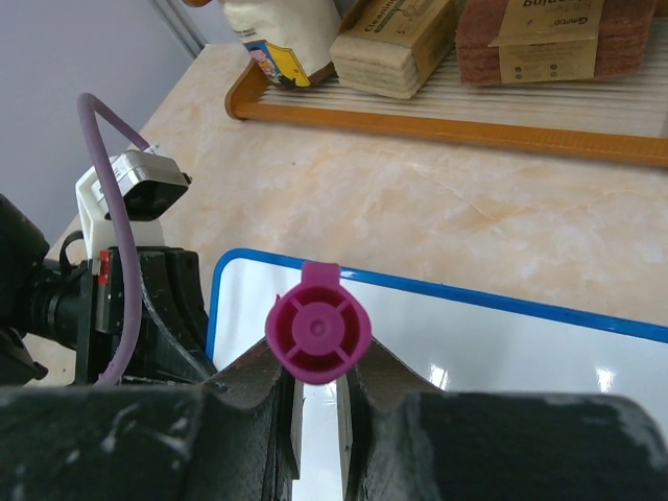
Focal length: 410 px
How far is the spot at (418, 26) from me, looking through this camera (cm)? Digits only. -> 40.2
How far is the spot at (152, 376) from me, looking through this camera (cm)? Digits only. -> 25.3
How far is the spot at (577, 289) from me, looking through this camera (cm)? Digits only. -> 29.7
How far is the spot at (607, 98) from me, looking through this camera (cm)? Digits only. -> 36.2
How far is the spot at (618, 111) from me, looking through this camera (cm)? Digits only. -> 35.3
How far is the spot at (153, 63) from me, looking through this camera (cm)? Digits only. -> 70.5
